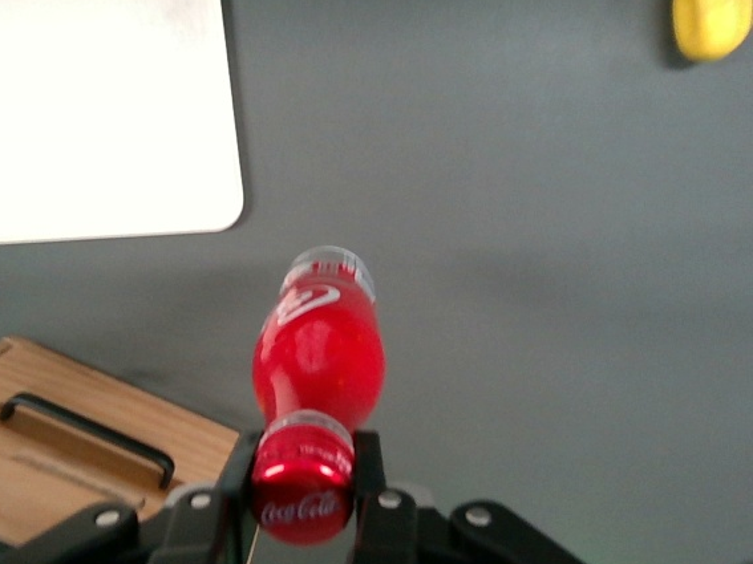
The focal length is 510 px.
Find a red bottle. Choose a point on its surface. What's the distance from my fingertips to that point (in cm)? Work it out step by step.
Where the fingertips would meet: pixel (302, 461), depth ≈ 15.5 cm
Red bottle: pixel (318, 368), depth ≈ 16.8 cm
Ahead = object depth - fingertip depth = 16.8 - 15.5 = 1.3 cm
Right of the fingertips ≈ 0.4 cm
Down from the fingertips ≈ -2.6 cm
Straight-line distance = √(ahead² + right² + down²) = √(1.3² + 0.4² + (-2.6)²) = 2.9 cm
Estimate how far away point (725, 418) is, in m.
0.59
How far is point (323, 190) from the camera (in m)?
0.52
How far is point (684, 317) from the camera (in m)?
0.56
